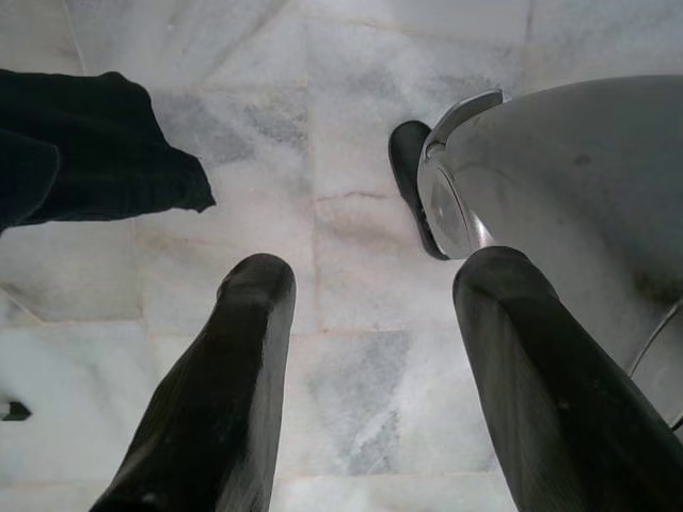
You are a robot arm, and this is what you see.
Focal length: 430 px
Operator: Check if the spot at [320, 358] is closer to camera than the spot at [556, 37]. (yes/no)
Robot: no
Operator: Compute the depth of the spot at [422, 411] in camera coordinates. I need it in centimeters.
Robot: ~64.8cm
Operator: Could you work out the distance between the spot at [213, 36] and the spot at [422, 479] in centimeters?
Robot: ~70.0cm
Operator: Farther one, the spot at [422, 479] or the spot at [445, 181]?
Robot: the spot at [422, 479]
